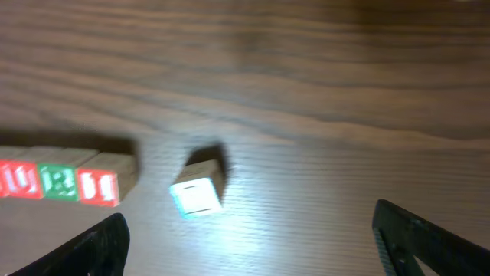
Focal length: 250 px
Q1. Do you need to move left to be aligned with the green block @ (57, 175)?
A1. Yes.

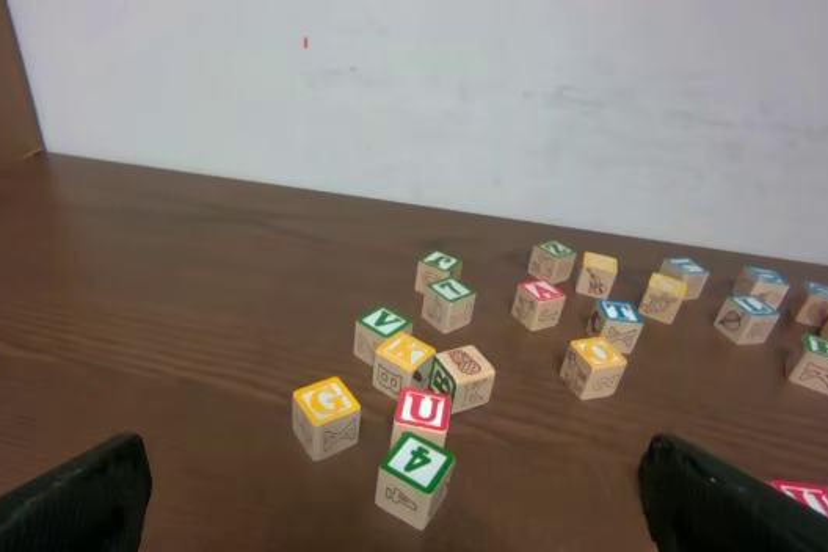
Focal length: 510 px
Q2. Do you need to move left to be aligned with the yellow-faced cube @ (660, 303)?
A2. No.

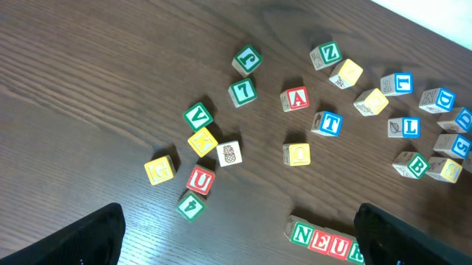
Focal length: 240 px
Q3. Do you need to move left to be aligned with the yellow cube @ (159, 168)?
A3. Yes.

